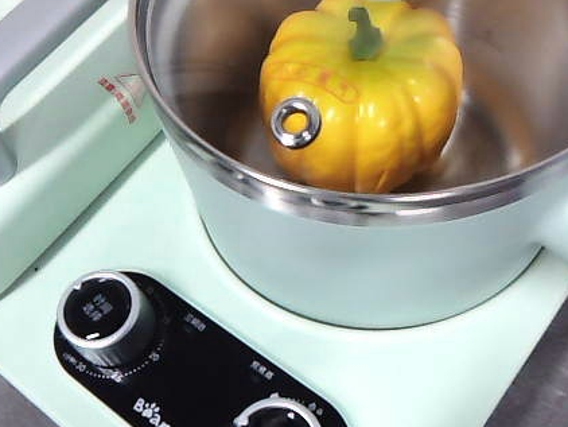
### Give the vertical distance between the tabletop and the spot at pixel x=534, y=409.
It's 0 mm up.

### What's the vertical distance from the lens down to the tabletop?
It's 278 mm up.

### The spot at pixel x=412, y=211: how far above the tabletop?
It's 141 mm up.

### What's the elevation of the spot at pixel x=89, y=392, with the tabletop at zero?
It's 57 mm up.

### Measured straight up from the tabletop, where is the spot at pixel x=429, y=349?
Its height is 56 mm.

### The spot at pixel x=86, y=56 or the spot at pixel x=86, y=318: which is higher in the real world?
The spot at pixel x=86, y=56 is higher.

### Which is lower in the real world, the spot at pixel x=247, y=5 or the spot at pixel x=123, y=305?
It's the spot at pixel x=123, y=305.

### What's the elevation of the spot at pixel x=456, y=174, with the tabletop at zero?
Its height is 57 mm.

